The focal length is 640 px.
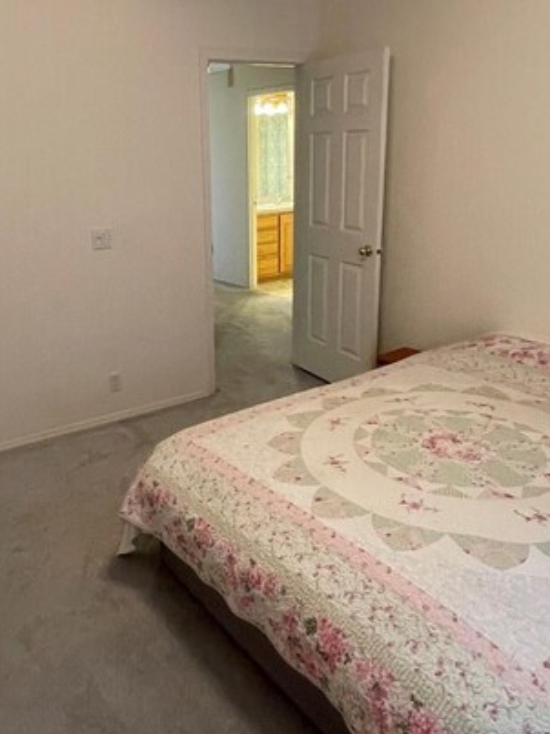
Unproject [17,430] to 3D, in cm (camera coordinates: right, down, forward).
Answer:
(-138, 33, 327)

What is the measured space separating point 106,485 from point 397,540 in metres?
1.63

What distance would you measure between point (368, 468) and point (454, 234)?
6.01 feet

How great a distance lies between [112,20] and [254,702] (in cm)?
299

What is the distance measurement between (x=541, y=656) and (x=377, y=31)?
325 cm

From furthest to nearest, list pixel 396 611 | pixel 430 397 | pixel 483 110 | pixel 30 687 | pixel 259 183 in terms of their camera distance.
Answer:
1. pixel 259 183
2. pixel 483 110
3. pixel 430 397
4. pixel 30 687
5. pixel 396 611

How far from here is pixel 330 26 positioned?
12.5 ft

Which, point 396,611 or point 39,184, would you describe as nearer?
point 396,611

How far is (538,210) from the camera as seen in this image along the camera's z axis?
314cm

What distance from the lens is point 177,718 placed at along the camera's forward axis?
1.89 meters

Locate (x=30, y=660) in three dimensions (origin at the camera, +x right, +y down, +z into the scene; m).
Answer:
(-0.79, 0.92, 2.03)

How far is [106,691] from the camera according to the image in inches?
76.9

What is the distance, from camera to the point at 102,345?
3451 mm

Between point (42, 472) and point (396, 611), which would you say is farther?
point (42, 472)

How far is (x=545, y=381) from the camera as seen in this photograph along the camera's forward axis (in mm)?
2875

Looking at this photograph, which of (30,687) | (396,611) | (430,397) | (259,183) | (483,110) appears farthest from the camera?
(259,183)

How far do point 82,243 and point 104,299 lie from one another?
0.34 m

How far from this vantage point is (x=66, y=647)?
82.2 inches

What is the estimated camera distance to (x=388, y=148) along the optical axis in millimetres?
3672

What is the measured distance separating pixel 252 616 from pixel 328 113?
303 centimetres

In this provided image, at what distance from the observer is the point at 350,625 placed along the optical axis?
1579 mm

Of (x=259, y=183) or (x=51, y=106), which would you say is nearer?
(x=51, y=106)

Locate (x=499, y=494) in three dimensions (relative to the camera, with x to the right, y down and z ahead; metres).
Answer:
(0.63, 0.36, 2.03)
